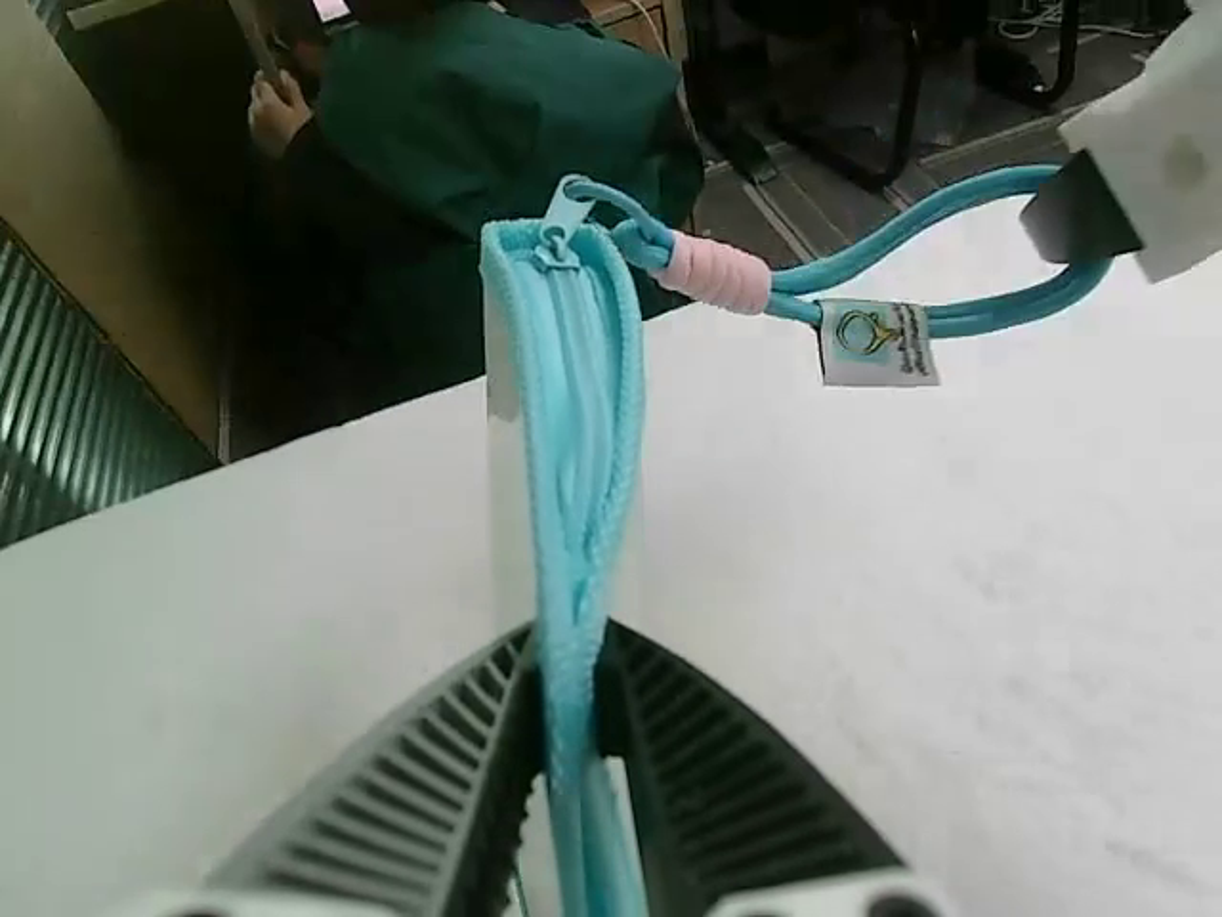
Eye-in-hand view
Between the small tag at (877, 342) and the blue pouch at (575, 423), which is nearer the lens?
Should be the blue pouch.

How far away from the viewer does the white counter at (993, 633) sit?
I'd estimate 37.6 centimetres.

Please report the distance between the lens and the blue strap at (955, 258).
Close to 53.3 centimetres.

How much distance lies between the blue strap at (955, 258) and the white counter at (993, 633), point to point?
25.8 centimetres or so.

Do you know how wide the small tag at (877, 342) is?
About 3.1 centimetres, judging by the image.

